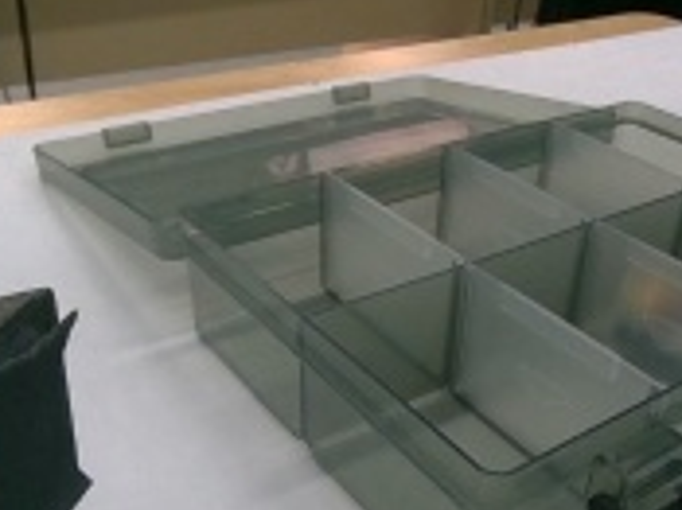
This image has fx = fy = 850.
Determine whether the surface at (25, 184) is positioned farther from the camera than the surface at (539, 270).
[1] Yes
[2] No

1

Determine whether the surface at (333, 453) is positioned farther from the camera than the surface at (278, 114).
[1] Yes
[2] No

2

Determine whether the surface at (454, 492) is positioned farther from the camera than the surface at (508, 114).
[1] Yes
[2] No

2

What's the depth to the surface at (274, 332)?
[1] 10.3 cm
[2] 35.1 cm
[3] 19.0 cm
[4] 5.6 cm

3

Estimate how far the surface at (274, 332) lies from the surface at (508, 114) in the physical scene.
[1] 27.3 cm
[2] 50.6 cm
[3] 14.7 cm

1

